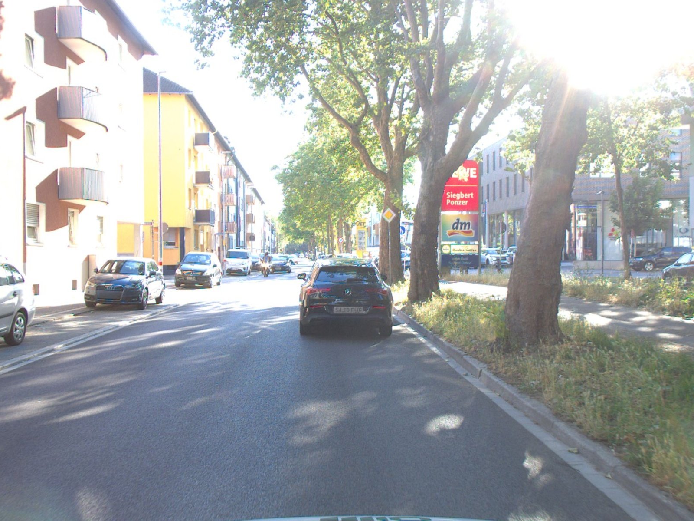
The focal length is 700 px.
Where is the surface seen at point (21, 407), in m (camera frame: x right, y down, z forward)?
(-3.37, 1.45, 7.22)

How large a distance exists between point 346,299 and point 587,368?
5.43 m

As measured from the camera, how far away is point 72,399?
767 cm

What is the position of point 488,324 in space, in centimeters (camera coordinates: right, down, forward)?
(226, 97, 1121)

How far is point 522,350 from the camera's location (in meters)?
9.12

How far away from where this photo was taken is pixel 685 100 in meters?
31.2

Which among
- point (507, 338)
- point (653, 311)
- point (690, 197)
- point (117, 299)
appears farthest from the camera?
point (690, 197)

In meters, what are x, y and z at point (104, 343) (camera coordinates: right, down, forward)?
(-4.39, 1.42, 12.64)

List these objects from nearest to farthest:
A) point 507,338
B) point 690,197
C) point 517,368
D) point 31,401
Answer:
point 31,401
point 517,368
point 507,338
point 690,197

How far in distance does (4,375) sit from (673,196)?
170 ft

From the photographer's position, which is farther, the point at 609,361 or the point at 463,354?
the point at 463,354

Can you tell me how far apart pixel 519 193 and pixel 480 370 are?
61.8 meters

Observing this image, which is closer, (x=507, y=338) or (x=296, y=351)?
(x=507, y=338)

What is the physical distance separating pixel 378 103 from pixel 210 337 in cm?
1904

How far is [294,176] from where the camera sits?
6852 centimetres

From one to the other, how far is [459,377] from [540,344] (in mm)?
1202

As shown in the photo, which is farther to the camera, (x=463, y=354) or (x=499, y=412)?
(x=463, y=354)

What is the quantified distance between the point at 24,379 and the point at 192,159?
150ft

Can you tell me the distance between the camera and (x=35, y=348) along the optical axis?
11.8 meters

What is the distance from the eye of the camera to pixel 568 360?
838cm

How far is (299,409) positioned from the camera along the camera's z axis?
22.9ft

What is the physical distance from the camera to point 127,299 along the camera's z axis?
19.9 m

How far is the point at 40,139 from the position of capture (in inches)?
933
